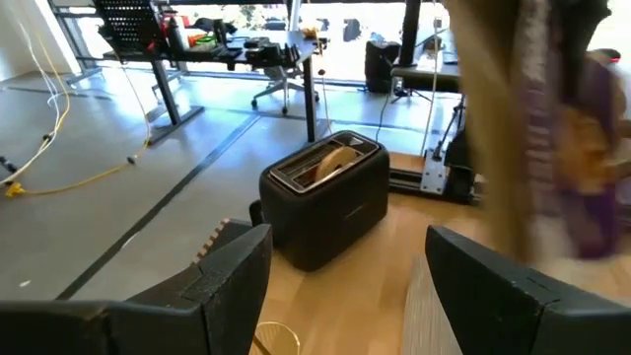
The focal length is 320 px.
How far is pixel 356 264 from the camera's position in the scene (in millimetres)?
607

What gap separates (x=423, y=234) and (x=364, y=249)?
132mm

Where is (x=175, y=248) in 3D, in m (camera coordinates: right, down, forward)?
(-0.787, 0.369, 1.753)

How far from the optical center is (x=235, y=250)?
8.2 centimetres

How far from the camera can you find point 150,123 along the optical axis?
2.98 metres

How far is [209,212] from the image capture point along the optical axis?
77.90 inches

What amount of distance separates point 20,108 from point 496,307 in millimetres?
4527

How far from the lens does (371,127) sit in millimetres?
2793

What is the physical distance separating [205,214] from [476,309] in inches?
79.94

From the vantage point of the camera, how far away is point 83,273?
1.63m

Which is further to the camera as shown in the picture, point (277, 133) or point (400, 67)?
point (277, 133)

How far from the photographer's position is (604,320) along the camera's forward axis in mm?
46

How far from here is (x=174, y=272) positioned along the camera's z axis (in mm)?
1619

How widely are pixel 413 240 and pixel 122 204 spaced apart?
204.0cm

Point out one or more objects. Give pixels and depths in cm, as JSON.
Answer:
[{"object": "toaster", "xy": [325, 197], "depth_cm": 51.2}]

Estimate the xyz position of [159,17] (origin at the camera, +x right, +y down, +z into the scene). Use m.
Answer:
(-0.978, -1.007, 1.939)

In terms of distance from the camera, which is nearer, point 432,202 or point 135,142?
point 432,202

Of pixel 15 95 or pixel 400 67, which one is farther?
pixel 15 95
